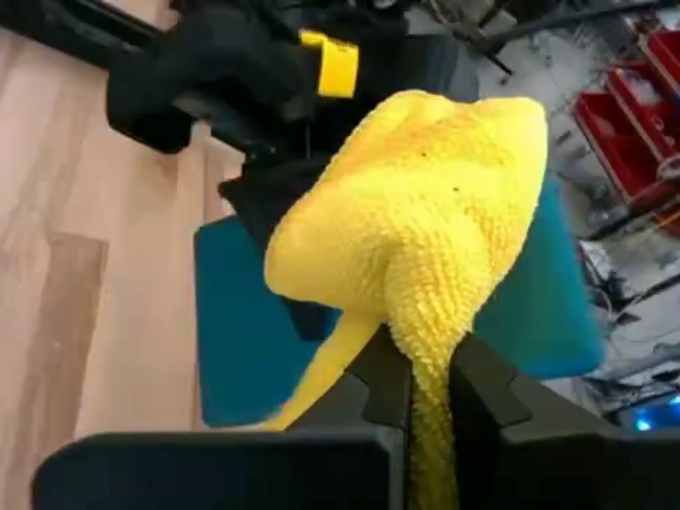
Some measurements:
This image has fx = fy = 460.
Camera distance of the yellow cloth at (x=415, y=242)? If it isn't there, say N/A.
8.4cm
Need the closer of the spot at (x=675, y=170) and the spot at (x=257, y=320) to the camera.
the spot at (x=257, y=320)
